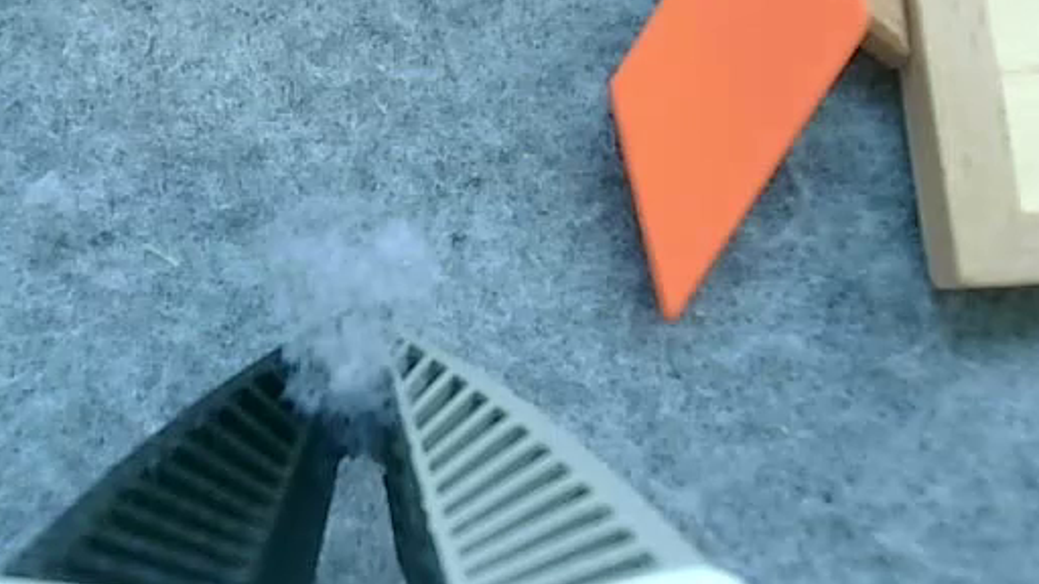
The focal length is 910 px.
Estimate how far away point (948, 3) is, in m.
0.122
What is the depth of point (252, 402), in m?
0.108
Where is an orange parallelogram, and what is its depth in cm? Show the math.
Pixel: (743, 57)
Edge pixels: (660, 2), (819, 103)
Size in pixels = √((819 - 660)² + (103 - 2)²) = 188 px
Actual size ≈ 2.3 cm
Depth = focal length × actual size / size in pixels = 910 × 2.3 / 188 = 11.1 cm
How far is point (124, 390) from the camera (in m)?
0.131
